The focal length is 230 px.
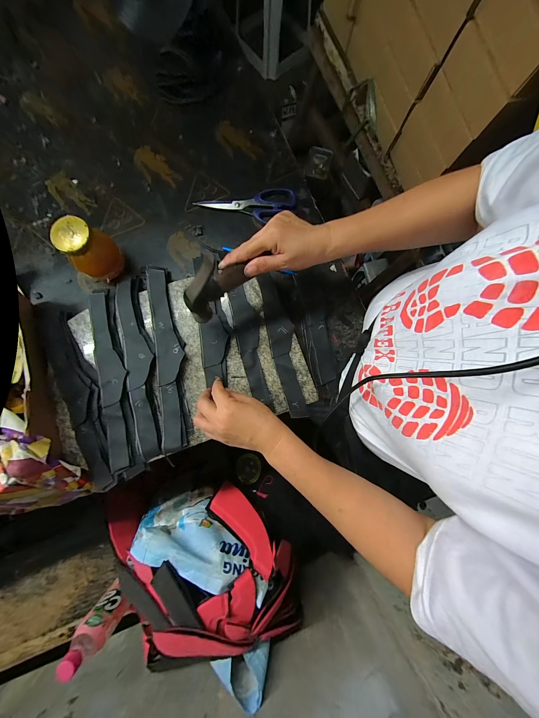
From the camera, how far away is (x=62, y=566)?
58.5cm

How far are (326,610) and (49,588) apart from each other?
0.666 m

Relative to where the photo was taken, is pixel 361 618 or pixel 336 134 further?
pixel 336 134

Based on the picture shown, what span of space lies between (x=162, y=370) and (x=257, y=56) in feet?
6.677

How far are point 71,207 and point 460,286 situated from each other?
62.8 cm

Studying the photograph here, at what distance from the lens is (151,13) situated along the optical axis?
1.418 feet

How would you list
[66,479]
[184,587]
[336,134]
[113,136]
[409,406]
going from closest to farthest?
[409,406]
[66,479]
[184,587]
[113,136]
[336,134]

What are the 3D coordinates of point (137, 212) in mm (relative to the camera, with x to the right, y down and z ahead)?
(-250, -278, 444)

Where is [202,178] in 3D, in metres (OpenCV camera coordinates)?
(-0.131, -0.352, 0.457)

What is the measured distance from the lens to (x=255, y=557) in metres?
0.435

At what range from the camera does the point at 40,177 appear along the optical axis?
0.444m

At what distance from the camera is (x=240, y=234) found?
1.407 ft

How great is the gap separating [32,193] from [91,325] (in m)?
0.301

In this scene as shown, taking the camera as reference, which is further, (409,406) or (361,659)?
(361,659)

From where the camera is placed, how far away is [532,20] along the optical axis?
0.455m

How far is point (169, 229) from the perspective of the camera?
17.40 inches

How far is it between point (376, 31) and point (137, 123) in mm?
861

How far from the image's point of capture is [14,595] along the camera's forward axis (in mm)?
565

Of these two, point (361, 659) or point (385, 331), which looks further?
point (361, 659)

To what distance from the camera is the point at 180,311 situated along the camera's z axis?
40.0 centimetres

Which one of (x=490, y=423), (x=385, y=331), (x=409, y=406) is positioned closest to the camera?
(x=490, y=423)

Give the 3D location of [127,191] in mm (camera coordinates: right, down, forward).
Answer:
(-275, -324, 454)

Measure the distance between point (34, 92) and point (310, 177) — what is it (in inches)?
35.72
